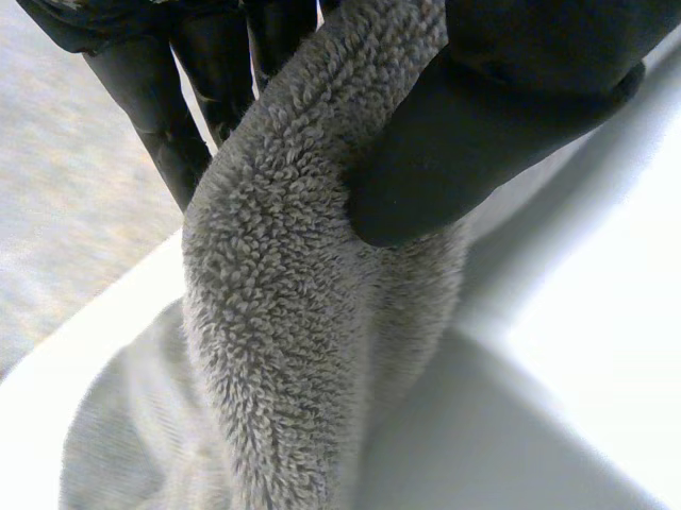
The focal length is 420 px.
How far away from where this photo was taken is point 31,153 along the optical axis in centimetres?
55.6

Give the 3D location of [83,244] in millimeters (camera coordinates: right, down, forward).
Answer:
(-379, -20, 609)

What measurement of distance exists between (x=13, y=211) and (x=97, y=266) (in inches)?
4.93

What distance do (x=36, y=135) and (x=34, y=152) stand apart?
23 millimetres

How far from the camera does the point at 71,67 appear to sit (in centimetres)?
54.9

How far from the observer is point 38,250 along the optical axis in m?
0.589

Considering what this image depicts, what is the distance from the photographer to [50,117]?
55.4 cm

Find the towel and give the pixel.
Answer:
(286, 319)

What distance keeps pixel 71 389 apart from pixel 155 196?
29.1 cm

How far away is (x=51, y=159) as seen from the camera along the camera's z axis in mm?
566

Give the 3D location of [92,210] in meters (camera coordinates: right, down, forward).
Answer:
(-0.362, -0.069, 0.602)

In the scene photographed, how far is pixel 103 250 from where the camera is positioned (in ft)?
2.041

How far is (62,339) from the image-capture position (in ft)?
2.062

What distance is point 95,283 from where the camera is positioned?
629mm

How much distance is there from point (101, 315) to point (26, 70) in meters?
0.347
